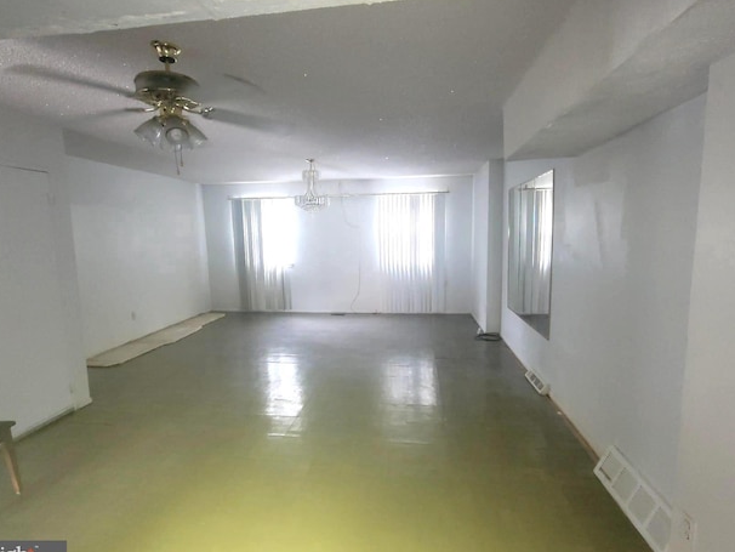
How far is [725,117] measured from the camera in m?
1.10

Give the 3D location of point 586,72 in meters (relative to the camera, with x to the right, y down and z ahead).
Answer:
(0.81, -0.75, 1.37)

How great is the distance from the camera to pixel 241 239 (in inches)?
261

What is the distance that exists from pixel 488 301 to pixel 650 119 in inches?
140

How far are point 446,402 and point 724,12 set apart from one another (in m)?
2.81

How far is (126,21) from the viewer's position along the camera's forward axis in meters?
1.01

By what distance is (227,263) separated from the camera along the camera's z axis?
690cm

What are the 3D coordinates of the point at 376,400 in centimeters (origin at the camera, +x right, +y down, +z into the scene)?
(7, 109, 315)

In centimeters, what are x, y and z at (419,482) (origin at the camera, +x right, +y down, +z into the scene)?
(30, 120, 211)

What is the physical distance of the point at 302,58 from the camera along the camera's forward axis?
1819 millimetres

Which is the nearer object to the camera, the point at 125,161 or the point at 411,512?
the point at 411,512

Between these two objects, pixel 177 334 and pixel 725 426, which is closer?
pixel 725 426

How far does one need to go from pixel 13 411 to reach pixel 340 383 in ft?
8.08

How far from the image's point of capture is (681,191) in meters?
1.59

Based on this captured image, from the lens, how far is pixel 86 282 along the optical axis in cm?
424

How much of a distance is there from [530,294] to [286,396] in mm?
2566

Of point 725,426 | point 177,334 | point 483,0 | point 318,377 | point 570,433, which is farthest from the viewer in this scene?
point 177,334

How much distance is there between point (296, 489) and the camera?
6.75 ft

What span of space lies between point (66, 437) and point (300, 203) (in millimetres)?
3872

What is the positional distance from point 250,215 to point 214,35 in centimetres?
517

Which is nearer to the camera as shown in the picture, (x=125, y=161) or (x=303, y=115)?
(x=303, y=115)

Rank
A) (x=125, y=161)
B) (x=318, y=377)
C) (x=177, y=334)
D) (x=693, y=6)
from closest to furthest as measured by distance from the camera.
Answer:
(x=693, y=6)
(x=318, y=377)
(x=125, y=161)
(x=177, y=334)

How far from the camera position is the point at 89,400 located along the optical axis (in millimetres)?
3159
